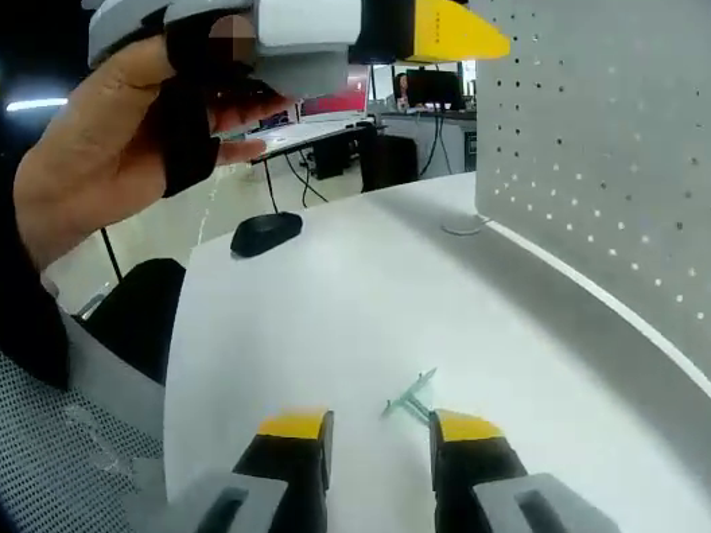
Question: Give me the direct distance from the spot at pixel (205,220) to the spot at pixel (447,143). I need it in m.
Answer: Roughly 2.552 meters.

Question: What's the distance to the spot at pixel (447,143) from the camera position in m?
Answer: Roughly 2.056 meters.

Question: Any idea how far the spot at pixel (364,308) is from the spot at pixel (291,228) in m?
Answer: Roughly 0.179 meters.

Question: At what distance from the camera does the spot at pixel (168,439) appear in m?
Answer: Roughly 0.142 meters.

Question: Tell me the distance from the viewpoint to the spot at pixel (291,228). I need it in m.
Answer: Roughly 0.364 meters.

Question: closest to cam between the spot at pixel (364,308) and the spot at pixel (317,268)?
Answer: The spot at pixel (364,308).

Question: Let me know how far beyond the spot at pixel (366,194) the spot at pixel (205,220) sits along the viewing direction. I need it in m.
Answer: Roughly 2.345 meters.

